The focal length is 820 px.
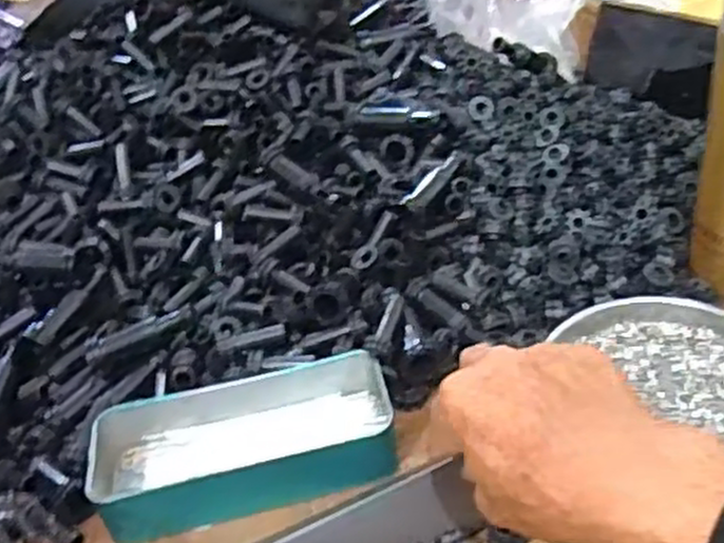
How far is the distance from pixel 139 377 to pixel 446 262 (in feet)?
0.66

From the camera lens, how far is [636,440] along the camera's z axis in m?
0.28

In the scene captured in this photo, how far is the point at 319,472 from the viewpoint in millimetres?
422

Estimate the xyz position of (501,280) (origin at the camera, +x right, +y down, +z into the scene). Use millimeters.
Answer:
(88, 6, 504)

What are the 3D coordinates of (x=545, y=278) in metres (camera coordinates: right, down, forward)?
(0.114, 0.004, 0.500)

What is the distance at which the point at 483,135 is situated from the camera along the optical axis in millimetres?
591

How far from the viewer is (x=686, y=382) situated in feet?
1.47

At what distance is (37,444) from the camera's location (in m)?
0.47

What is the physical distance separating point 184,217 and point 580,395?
1.069 ft

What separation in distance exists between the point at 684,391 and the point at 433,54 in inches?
13.60

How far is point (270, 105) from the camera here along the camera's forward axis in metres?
0.61

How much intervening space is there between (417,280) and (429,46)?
0.25m

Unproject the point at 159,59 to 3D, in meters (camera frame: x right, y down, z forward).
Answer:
(-0.155, -0.165, 0.639)

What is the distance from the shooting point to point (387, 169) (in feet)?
1.87

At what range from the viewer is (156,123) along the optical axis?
0.60 meters

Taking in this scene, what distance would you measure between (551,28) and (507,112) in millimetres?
116

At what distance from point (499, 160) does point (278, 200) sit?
0.518ft

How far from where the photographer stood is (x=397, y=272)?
501 millimetres
